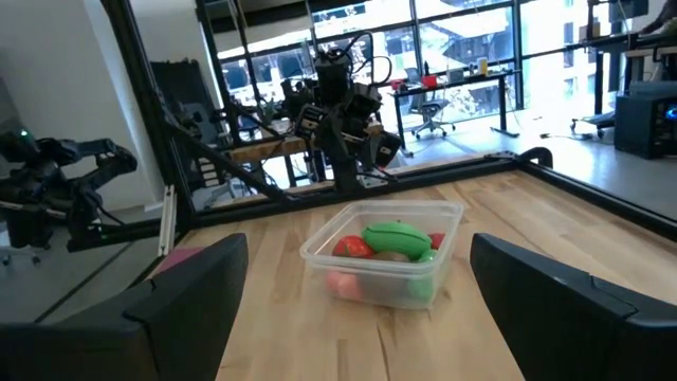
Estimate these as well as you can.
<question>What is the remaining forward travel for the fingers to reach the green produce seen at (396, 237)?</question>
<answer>Approx. 28.7 cm</answer>
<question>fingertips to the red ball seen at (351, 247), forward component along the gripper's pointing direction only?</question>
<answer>Approx. 29.2 cm</answer>
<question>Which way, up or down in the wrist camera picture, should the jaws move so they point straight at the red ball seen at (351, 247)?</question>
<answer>Down</answer>
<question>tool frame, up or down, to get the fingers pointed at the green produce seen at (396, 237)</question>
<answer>Down</answer>
